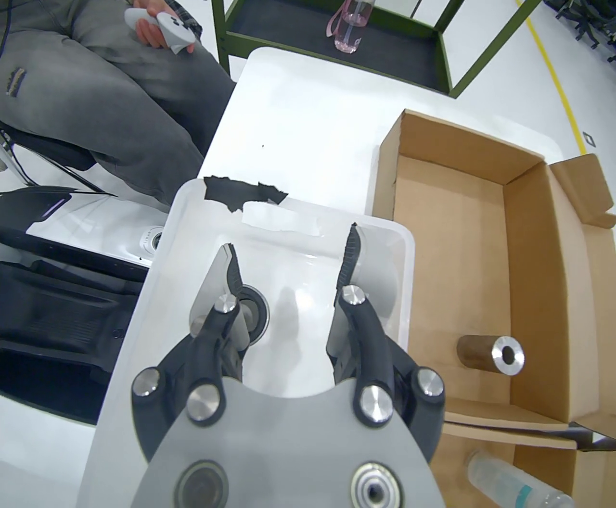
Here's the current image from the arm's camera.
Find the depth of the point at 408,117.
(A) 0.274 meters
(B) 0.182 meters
A
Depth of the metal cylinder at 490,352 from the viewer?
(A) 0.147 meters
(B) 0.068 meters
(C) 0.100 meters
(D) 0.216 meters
D
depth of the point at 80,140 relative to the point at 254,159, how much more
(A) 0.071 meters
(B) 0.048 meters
A
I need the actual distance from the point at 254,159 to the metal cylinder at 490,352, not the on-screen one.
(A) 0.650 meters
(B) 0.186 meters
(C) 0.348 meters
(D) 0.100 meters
C
